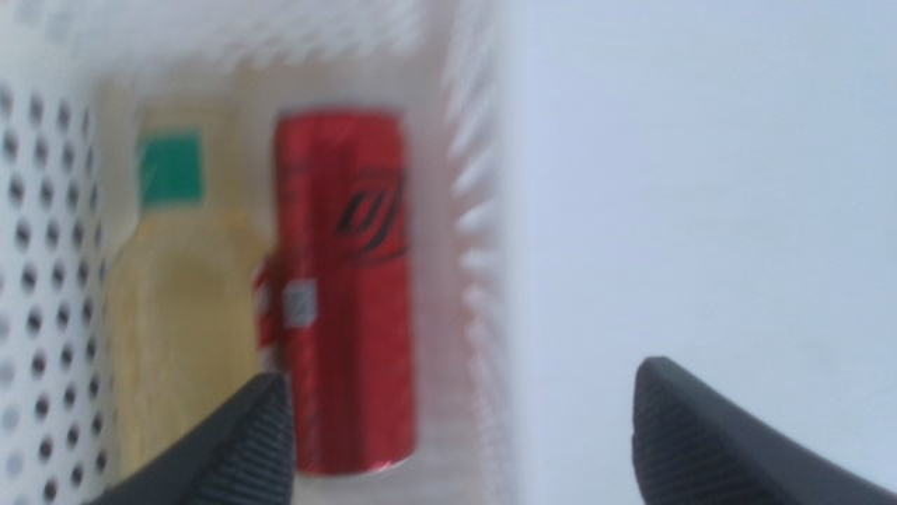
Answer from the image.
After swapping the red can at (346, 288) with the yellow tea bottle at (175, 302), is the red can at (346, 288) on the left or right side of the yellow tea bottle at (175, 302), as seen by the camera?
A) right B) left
B
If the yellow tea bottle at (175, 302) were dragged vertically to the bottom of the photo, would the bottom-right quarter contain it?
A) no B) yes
A
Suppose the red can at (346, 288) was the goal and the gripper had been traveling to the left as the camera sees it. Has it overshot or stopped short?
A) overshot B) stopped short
B
